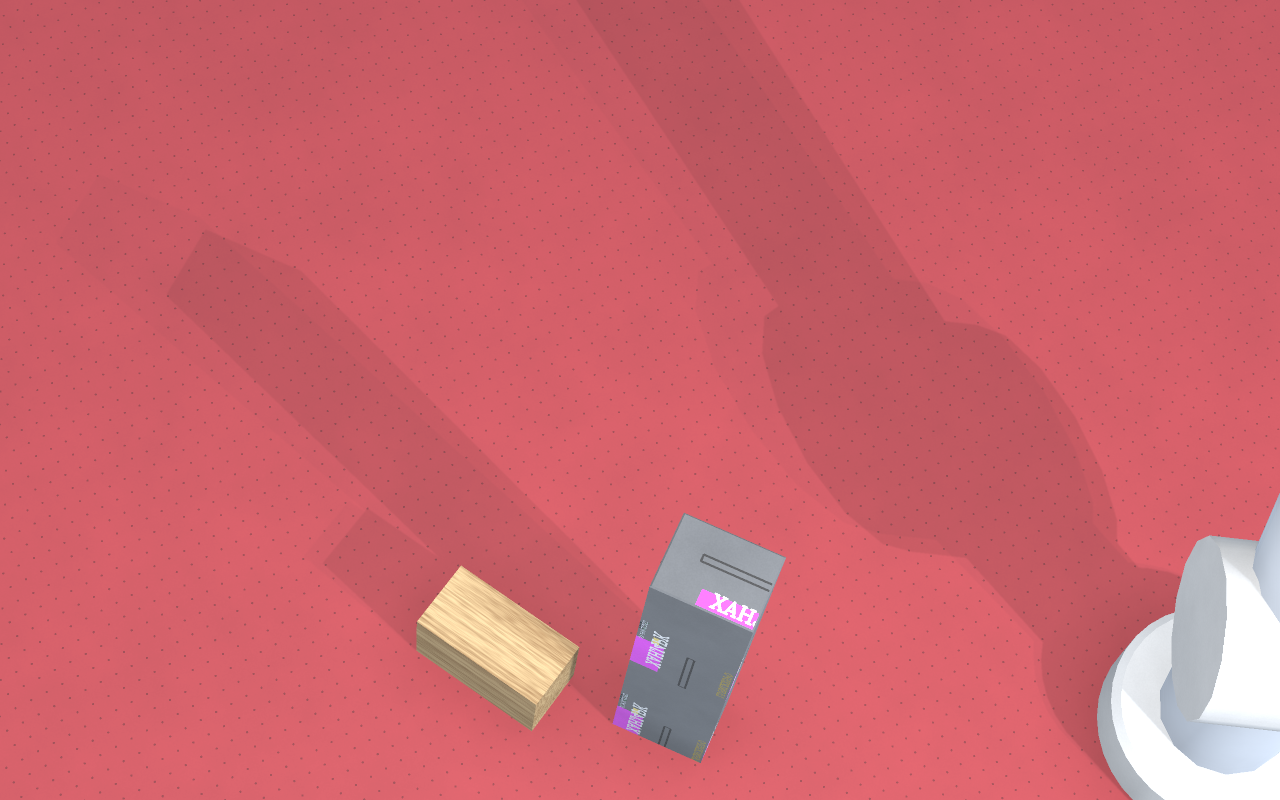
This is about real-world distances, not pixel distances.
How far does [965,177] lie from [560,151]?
23.0 centimetres

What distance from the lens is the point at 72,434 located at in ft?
4.10

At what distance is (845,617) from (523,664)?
18.0 centimetres

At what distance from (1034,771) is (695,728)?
0.608ft

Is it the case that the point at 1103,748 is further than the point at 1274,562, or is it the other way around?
the point at 1103,748

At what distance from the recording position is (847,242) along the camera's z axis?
1.34 m

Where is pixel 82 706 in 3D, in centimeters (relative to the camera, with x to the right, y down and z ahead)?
(-27.6, 15.2, 119.1)

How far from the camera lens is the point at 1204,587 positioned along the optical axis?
43.40 inches

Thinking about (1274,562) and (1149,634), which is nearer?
(1274,562)

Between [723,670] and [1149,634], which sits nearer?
[723,670]

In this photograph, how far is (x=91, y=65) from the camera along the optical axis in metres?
1.34

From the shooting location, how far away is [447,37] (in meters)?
1.37

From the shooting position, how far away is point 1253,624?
1.06 metres

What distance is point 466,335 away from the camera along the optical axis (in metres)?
1.29

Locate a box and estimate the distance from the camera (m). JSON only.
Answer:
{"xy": [695, 635], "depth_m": 1.056}

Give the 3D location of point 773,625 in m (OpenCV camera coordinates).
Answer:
(0.069, 0.116, 1.241)

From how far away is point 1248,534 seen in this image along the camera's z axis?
1.29 metres

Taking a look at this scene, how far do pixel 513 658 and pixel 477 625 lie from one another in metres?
0.02
